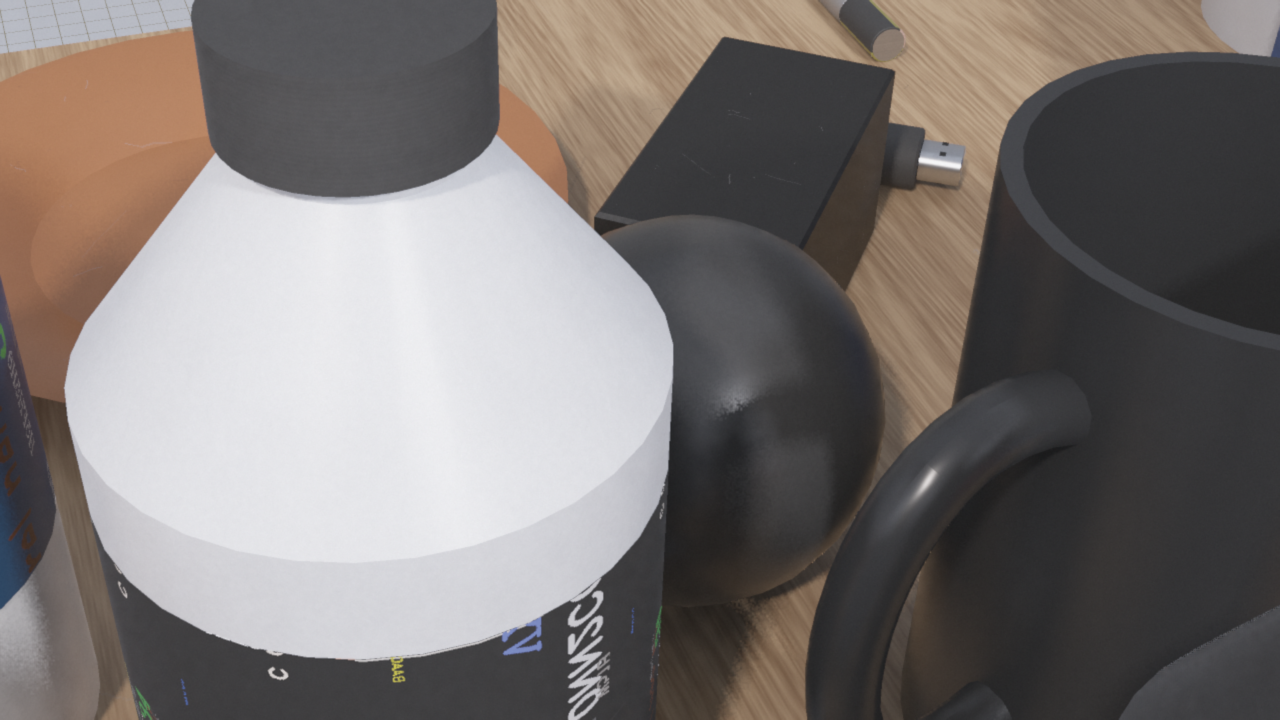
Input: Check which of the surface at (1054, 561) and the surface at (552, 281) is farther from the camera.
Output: the surface at (1054, 561)
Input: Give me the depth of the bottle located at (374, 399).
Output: ~6.6 inches
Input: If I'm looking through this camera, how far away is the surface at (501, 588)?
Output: ~6.9 inches
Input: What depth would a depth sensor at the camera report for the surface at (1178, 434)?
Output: ~8.0 inches
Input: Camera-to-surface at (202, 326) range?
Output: ~6.7 inches
